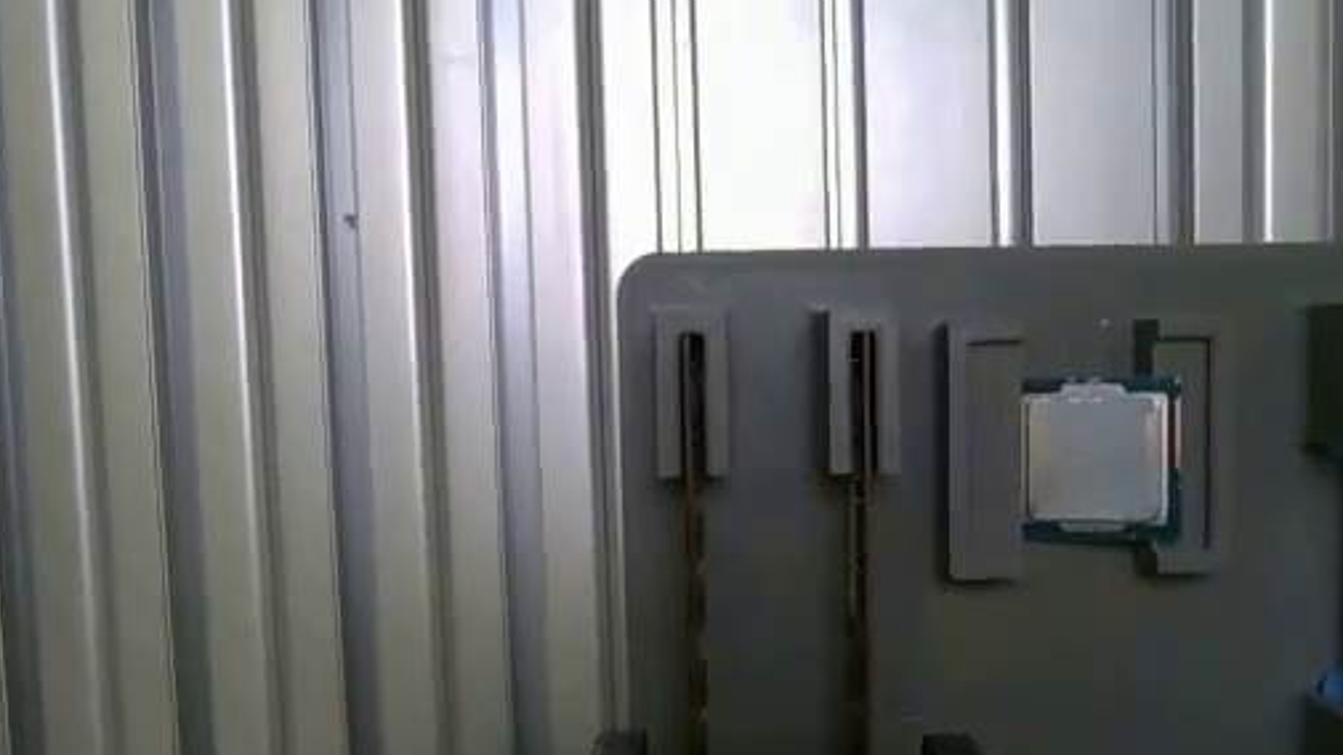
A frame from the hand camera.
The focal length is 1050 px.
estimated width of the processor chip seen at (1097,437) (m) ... 0.033
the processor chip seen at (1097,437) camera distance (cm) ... 23.4
